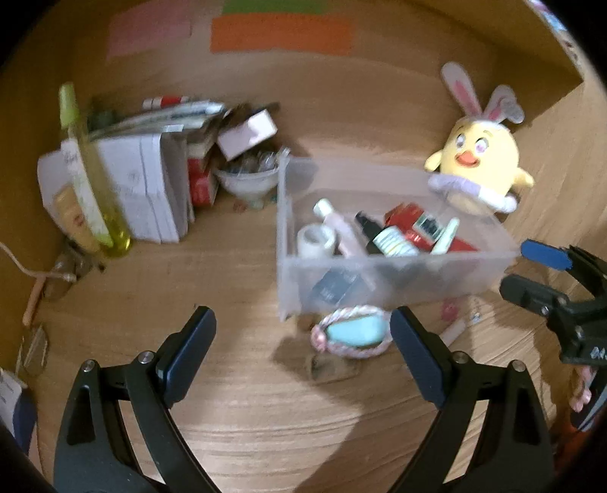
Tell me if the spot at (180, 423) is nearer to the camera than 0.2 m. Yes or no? Yes.
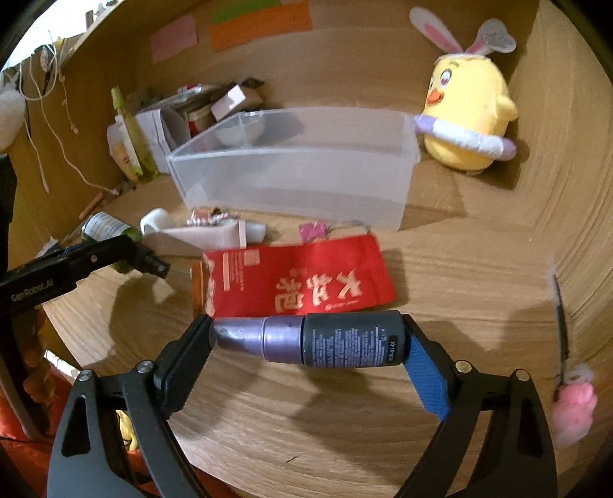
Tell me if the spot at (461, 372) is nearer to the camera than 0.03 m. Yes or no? No.
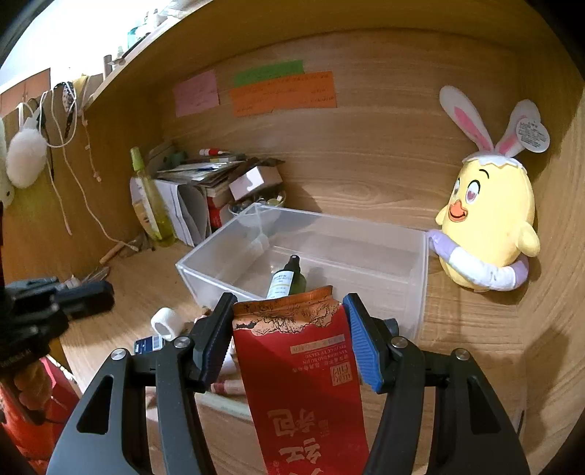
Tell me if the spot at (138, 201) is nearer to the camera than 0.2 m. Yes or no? No.
